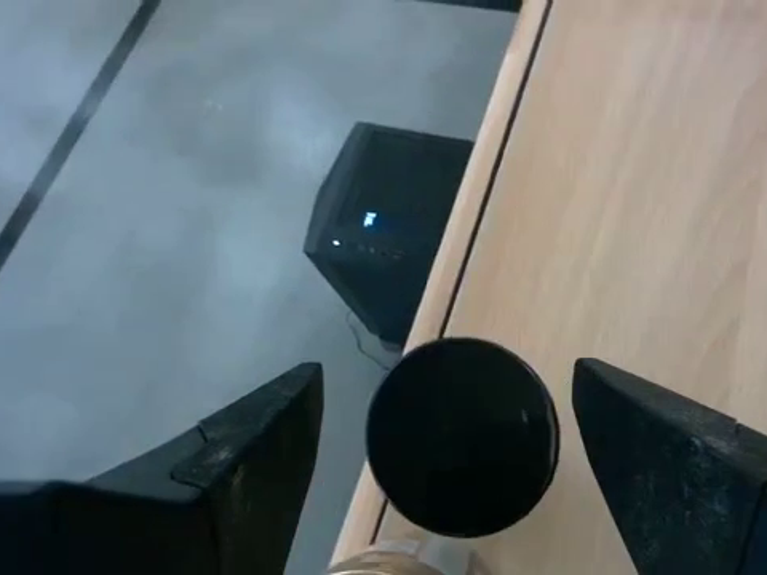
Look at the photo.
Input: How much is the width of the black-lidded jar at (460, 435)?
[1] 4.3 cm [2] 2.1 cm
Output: 1
